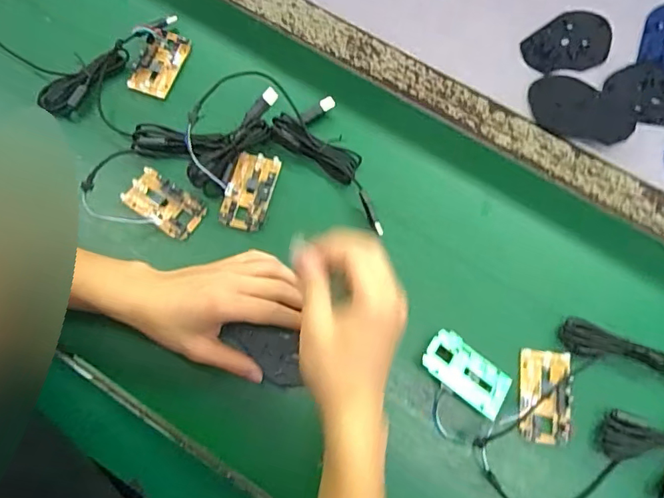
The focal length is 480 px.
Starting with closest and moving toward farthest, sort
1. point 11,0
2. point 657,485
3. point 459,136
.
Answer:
point 657,485
point 459,136
point 11,0

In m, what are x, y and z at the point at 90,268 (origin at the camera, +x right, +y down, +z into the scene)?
(-0.215, 0.017, 0.431)

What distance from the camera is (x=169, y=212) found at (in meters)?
0.490

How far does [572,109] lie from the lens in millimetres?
516

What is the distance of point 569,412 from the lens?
430 millimetres

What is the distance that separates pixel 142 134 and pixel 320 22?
9.40 inches

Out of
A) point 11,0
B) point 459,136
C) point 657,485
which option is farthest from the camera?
point 11,0

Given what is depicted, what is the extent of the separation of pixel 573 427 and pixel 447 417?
11.2cm

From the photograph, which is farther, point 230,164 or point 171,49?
point 171,49

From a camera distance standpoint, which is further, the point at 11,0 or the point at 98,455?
the point at 11,0

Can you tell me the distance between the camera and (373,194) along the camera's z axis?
49.6cm

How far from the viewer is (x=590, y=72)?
1.772 feet

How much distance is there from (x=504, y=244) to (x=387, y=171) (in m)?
0.138

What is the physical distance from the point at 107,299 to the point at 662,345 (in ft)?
1.638

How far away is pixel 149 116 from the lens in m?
0.530

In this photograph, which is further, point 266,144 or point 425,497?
point 266,144

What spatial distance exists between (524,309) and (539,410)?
91 mm

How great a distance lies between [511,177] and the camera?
0.505 metres

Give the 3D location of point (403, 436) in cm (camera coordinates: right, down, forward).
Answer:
(6.4, 16.8, 43.4)

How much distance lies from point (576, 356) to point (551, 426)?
0.220 feet

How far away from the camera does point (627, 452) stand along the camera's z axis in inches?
16.28

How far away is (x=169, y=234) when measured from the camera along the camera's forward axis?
0.486 m

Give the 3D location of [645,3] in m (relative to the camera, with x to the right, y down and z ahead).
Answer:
(0.387, -0.303, 0.598)
